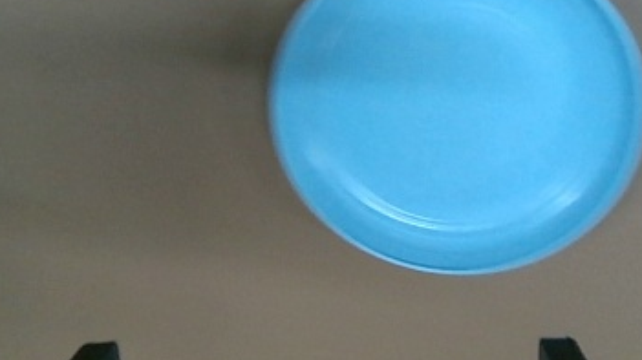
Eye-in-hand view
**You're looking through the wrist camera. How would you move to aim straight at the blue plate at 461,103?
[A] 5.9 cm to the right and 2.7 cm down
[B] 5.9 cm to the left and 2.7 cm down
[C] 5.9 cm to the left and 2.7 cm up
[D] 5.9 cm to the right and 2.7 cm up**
D

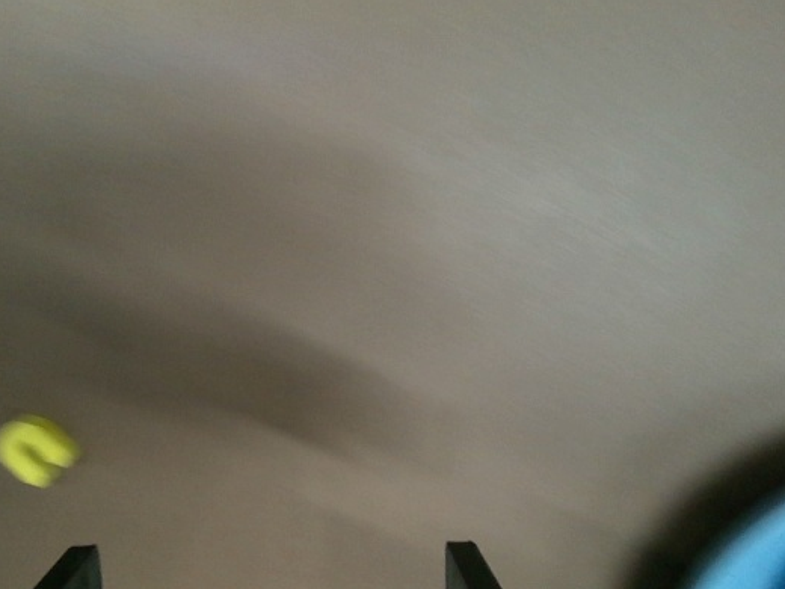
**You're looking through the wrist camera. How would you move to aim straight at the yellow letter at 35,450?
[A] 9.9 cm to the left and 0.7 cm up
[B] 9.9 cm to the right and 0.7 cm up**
A

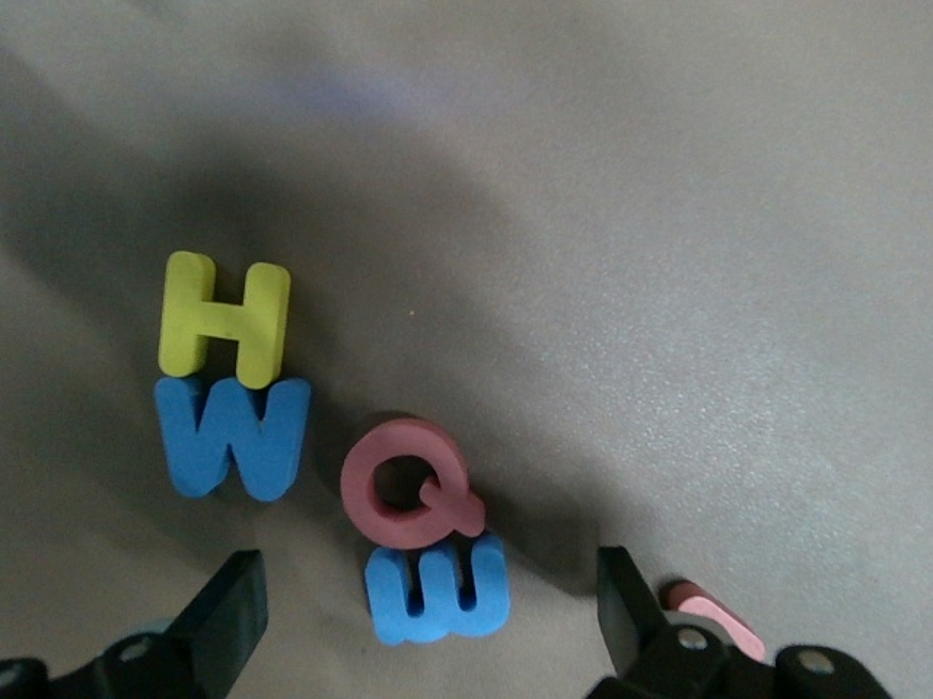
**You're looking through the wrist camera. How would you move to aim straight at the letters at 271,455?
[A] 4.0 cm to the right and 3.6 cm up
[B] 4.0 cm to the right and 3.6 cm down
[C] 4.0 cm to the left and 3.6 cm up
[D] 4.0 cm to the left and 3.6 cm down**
C

